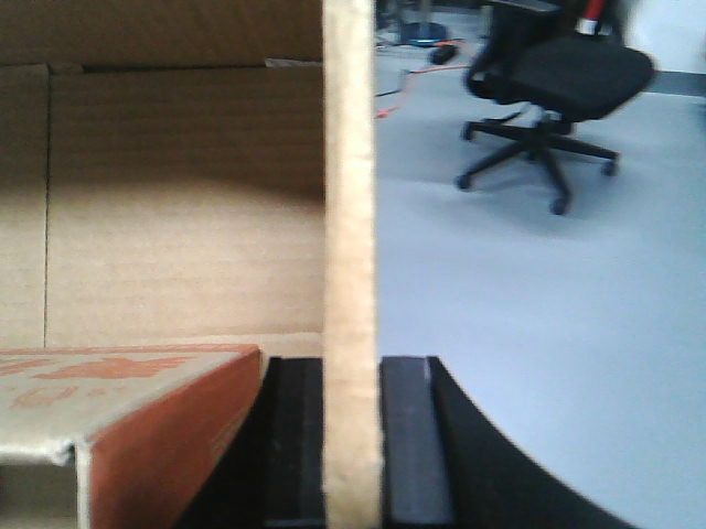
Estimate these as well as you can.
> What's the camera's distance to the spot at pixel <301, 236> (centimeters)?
26.0 cm.
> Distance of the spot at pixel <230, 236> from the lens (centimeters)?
25.9 cm.
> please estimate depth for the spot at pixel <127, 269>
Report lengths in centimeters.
26.0 cm.
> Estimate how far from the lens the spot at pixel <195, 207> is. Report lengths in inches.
10.3 in.
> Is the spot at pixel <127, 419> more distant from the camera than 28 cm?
No.
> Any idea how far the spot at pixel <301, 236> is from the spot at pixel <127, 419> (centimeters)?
13.7 cm.
